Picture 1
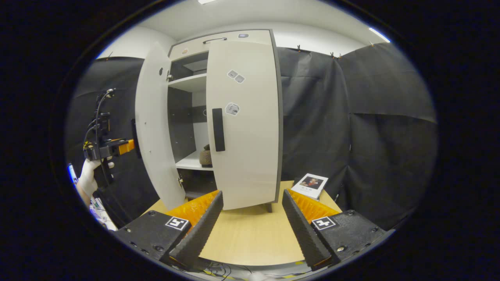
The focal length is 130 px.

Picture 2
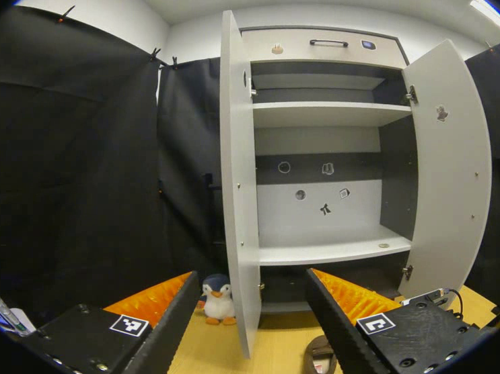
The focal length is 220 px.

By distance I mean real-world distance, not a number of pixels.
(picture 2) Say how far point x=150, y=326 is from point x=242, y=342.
11.7 in
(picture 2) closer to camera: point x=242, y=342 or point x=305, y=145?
Point x=242, y=342
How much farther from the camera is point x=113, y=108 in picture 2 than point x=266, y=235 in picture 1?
16.4 in
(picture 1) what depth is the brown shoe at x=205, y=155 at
20.6 in
